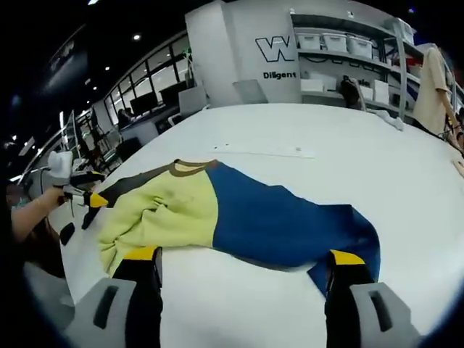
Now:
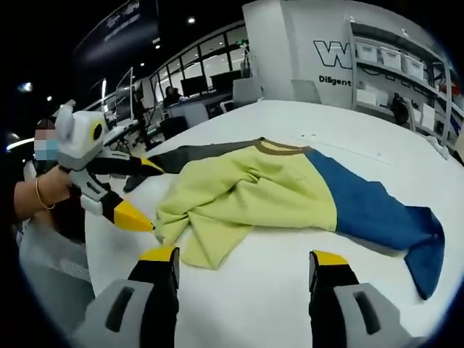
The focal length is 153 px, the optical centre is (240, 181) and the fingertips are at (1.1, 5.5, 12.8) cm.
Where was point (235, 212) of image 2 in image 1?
[138, 238]
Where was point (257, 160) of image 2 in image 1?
[162, 187]
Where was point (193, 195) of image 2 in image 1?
[117, 227]
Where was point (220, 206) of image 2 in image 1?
[133, 234]
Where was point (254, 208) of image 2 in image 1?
[147, 234]
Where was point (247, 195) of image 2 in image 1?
[146, 223]
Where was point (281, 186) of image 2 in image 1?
[170, 211]
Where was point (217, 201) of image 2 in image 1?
[132, 229]
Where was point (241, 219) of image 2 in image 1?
[142, 243]
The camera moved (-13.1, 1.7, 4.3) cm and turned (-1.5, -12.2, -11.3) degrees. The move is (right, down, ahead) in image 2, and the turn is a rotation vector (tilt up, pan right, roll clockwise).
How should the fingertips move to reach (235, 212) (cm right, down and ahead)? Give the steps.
In image 1: (138, 238)
Lens distortion: too large to triangulate
Estimated depth ≈ 19.4 cm
Right of the camera = (x - centre x) × depth / focal length = (235 - 240) × 19.4 / 153 = -0.6 cm
Down from the camera = (y - centre y) × depth / focal length = (212 - 181) × 19.4 / 153 = 3.9 cm
From the fingertips = (right, down, depth) - fingertips = (-0.6, 3.9, 19.4) - (1.1, 5.5, 12.8) = (-1.7, -1.6, 6.6) cm
Between the fingers? no
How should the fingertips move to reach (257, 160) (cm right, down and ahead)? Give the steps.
In image 1: (162, 187)
Lens distortion: too large to triangulate
Estimated depth ≈ 28.0 cm
Right of the camera = (x - centre x) × depth / focal length = (257 - 240) × 28.0 / 153 = 3.1 cm
Down from the camera = (y - centre y) × depth / focal length = (160 - 181) × 28.0 / 153 = -3.8 cm
From the fingertips = (right, down, depth) - fingertips = (3.1, -3.8, 28.0) - (1.1, 5.5, 12.8) = (2.0, -9.3, 15.2) cm
Between the fingers? no
